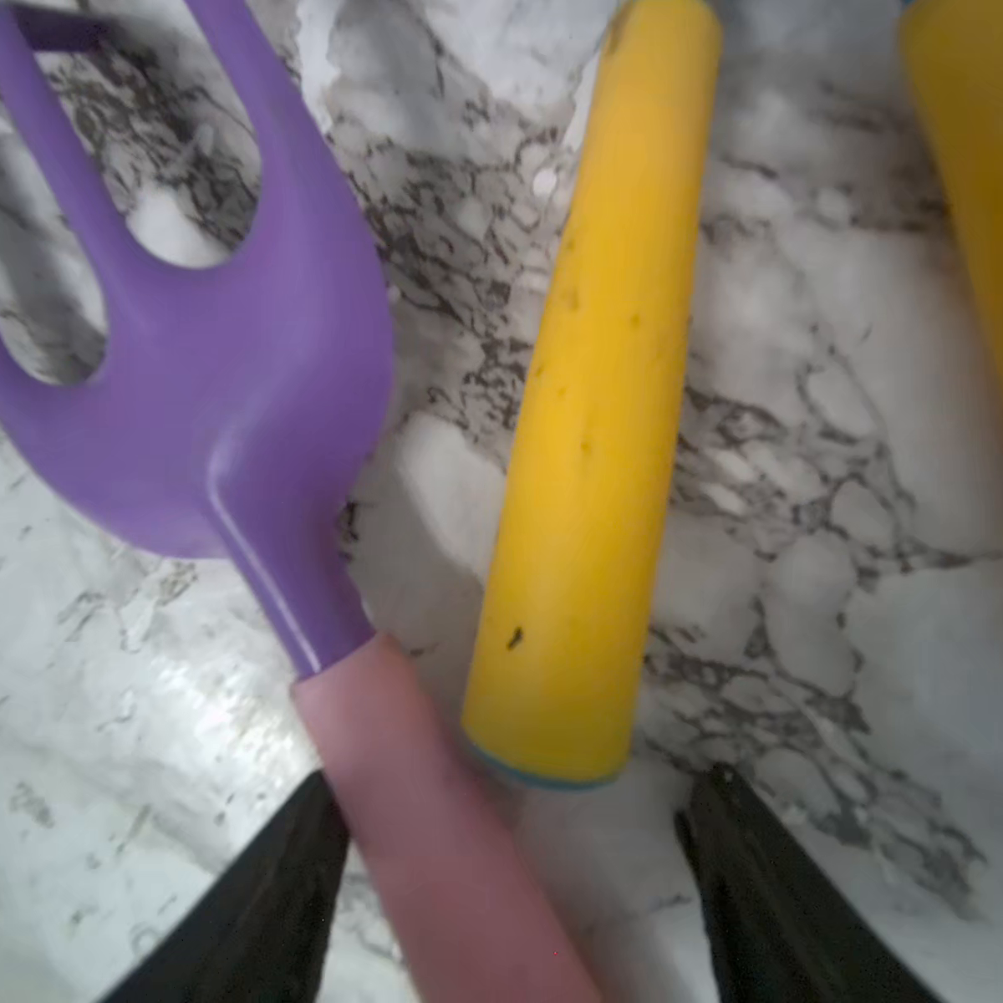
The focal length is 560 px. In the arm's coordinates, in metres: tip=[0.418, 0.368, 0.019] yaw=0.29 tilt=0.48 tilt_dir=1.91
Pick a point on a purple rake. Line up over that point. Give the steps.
Purple rake: at (188, 347)
Spot straight below the gripper: (522, 806)
Error right in the picture ≈ -0.049 m
Error up in the picture ≈ 0.069 m
Picture right, in the arm's axes = (cos(yaw), sin(yaw)) = (cos(0.29), sin(0.29)) = (0.958, 0.286)
Picture up, in the arm's axes = (-sin(yaw), cos(yaw)) = (-0.286, 0.958)
Move = error right · picture right + error up · picture up = -0.049 · (0.958, 0.286) + 0.069 · (-0.286, 0.958) = (-0.067, 0.052) m
Target = tip + move = (0.418, 0.368) + (-0.067, 0.052) = (0.351, 0.420) m
Length of the move = √((-0.067)² + 0.052²) = 0.085 m
Lined up before the move (within 0.02 m)? 0.085 ≥ 0.02, so no
